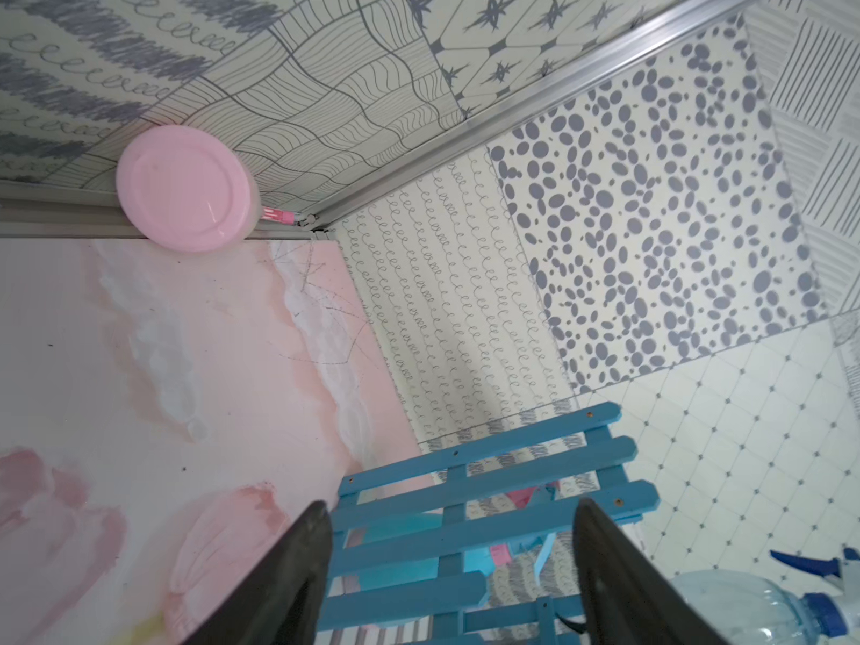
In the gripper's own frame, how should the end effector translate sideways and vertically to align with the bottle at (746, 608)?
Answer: You'd move 27.3 cm to the right and 29.0 cm down.
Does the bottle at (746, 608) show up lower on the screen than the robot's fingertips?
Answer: Yes.
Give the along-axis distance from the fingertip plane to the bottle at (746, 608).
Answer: About 12.1 cm along the axis.
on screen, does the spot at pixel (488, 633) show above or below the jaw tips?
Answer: In the photo, the spot at pixel (488, 633) is below the jaw tips.
